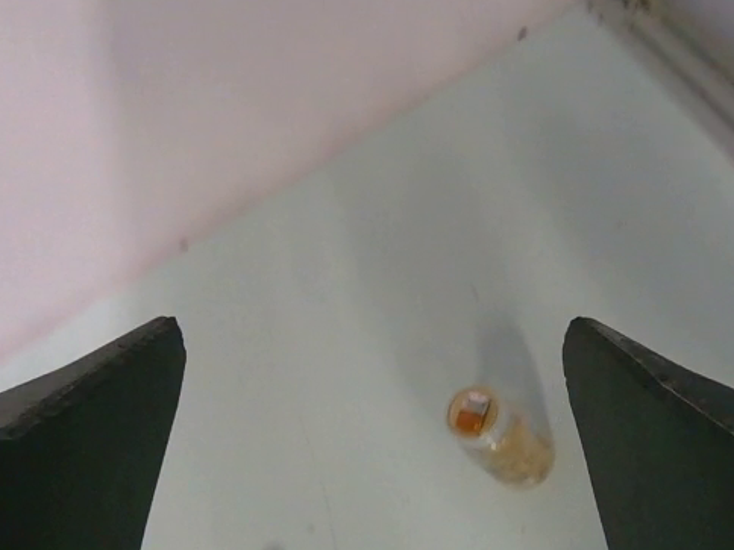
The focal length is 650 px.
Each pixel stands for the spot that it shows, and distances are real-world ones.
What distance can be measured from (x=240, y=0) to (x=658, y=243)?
50.1cm

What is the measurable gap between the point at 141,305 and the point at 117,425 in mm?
830

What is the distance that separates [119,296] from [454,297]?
551 mm

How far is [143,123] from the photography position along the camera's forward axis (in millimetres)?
791

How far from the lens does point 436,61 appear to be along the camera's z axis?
31.39 inches

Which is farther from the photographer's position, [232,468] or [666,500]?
[232,468]

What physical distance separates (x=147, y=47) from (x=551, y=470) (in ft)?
1.99

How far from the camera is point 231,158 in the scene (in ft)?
2.77

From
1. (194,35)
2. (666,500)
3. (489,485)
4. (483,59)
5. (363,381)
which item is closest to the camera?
(666,500)

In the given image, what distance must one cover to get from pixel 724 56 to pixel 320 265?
0.46 m

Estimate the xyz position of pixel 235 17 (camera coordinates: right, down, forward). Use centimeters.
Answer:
(-14.6, -28.8, 72.2)

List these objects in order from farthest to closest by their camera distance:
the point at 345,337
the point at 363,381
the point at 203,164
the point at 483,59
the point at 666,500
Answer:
the point at 203,164 > the point at 483,59 > the point at 345,337 > the point at 363,381 > the point at 666,500

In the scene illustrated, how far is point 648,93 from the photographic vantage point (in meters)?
0.62

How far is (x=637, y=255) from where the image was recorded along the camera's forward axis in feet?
1.75

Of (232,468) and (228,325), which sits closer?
(232,468)

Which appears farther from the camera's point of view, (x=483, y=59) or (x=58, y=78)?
(x=483, y=59)

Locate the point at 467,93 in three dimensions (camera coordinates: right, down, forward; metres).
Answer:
(0.121, -0.217, 0.772)

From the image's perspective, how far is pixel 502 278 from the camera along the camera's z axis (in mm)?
595

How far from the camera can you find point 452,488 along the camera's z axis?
0.51 metres

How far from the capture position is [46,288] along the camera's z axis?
0.94 meters

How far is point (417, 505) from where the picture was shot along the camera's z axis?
0.52 m

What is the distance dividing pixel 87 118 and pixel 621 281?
24.58 inches

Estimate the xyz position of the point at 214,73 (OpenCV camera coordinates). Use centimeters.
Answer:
(-17.9, -23.7, 76.2)
